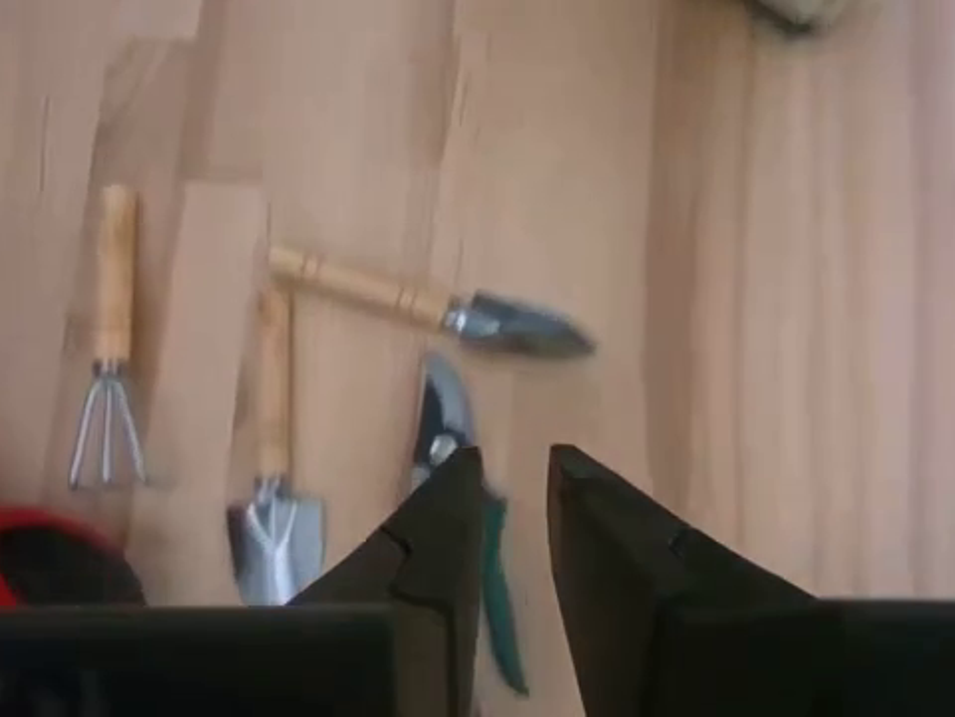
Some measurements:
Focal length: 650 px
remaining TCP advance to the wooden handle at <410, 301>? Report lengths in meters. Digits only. 0.216
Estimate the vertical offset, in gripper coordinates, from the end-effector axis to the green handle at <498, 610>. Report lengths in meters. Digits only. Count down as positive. 0.164
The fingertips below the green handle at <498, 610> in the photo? no
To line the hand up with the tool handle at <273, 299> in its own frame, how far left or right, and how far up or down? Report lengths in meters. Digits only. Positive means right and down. -0.102, 0.028
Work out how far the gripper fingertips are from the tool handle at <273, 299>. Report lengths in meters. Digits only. 0.241
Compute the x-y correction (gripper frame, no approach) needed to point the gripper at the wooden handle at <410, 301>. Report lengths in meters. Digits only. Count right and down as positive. -0.034, 0.029
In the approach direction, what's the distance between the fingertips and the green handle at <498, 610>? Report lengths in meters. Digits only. 0.152
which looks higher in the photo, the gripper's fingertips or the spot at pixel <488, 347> the spot at pixel <488, 347>
